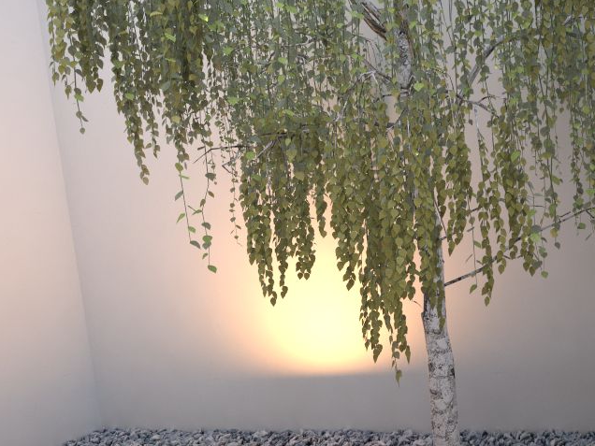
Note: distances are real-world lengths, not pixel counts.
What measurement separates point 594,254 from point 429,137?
5.16 ft

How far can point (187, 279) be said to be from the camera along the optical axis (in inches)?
172

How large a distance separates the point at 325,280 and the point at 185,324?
89 centimetres

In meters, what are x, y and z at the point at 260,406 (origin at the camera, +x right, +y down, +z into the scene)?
(-0.18, 0.95, 4.17)

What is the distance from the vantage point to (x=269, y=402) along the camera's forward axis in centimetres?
414

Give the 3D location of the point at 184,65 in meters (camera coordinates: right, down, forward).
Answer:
(-0.33, -0.46, 2.50)

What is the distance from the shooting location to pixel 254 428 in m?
4.21

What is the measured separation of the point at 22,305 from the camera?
4.45 metres

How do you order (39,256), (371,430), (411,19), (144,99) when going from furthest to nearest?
(39,256) → (371,430) → (144,99) → (411,19)

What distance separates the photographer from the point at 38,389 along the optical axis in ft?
14.7

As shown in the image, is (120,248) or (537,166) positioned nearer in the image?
(537,166)

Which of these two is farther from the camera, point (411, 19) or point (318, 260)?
point (318, 260)

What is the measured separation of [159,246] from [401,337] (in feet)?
8.59

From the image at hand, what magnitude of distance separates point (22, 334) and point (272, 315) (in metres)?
1.29

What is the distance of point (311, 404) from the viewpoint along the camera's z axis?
4.01 meters

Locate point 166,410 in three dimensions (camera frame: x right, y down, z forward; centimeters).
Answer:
(-69, 103, 451)

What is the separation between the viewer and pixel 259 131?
7.90 feet

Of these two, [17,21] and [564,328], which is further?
[17,21]

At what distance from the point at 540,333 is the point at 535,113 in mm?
1412

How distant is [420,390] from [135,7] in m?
2.05

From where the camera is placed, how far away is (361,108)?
2102mm

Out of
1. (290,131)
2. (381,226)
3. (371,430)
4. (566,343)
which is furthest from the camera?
(371,430)

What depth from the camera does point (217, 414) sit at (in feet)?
14.2
